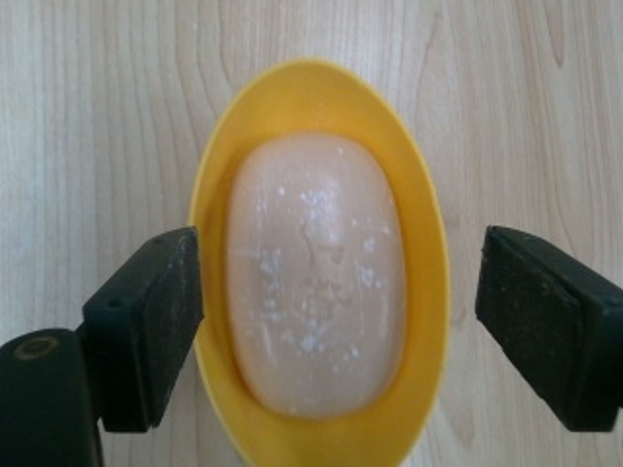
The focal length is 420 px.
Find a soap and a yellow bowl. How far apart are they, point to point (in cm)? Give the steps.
Soap: pixel (314, 259), depth ~ 12.4 cm
Yellow bowl: pixel (361, 438), depth ~ 12.8 cm
Gap in the image plane ~ 5.7 cm
Depth gap = 12.8 - 12.4 = 0.4 cm
Distance = sqrt(gap in the image plane**2 + depth gap**2) = sqrt(5.7**2 + 0.4**2) = 5.7 cm
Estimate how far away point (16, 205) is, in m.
0.17
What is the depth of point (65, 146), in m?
0.17
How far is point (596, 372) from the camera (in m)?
0.07
